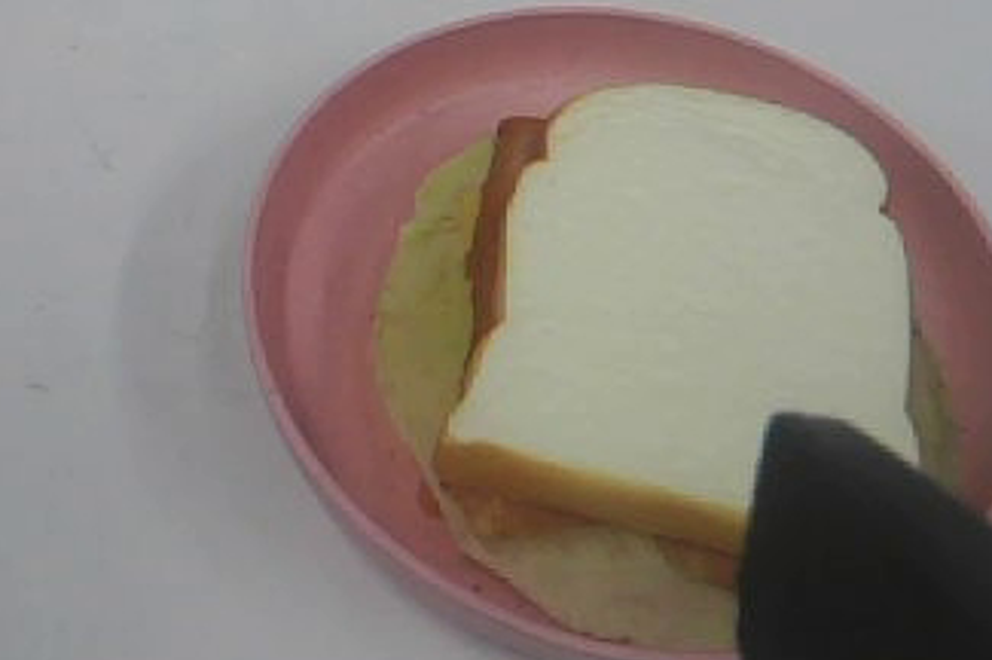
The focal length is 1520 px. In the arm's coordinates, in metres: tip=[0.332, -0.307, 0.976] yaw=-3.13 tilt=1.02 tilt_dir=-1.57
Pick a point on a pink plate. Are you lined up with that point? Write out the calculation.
Pink plate: at (309, 264)
Where the gripper would land, going straight down: below the image
Error right in the image ~ 0.011 m
Error up in the image ~ 0.189 m
Image right, in the arm's axes = (cos(yaw), sin(yaw)) = (cos(-3.13), sin(-3.13)) = (-1.000, -0.012)
Image up, in the arm's axes = (-sin(yaw), cos(yaw)) = (0.012, -1.000)
Move = error right * image right + error up * image up = 0.011 * (-1.000, -0.012) + 0.189 * (0.012, -1.000) = (-0.009, -0.189) m
Target = tip + move = (0.332, -0.307) + (-0.009, -0.189) = (0.323, -0.496) m
Length of the move = sqrt((-0.009)**2 + (-0.189)**2) = 0.189 m
Lined up (within 0.02 m)? 0.189 >= 0.02, so no
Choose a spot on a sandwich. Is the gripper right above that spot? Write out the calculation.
Sandwich: at (673, 300)
Where the gripper would land, going straight down: below the image
Error right in the image ~ 0.101 m
Error up in the image ~ 0.151 m
Image right, in the arm's axes = (cos(yaw), sin(yaw)) = (cos(-3.13), sin(-3.13)) = (-1.000, -0.012)
Image up, in the arm's axes = (-sin(yaw), cos(yaw)) = (0.012, -1.000)
Move = error right * image right + error up * image up = 0.101 * (-1.000, -0.012) + 0.151 * (0.012, -1.000) = (-0.099, -0.152) m
Target = tip + move = (0.332, -0.307) + (-0.099, -0.152) = (0.233, -0.459) m
Length of the move = sqrt((-0.099)**2 + (-0.152)**2) = 0.181 m
Lined up (within 0.02 m)? 0.181 >= 0.02, so no
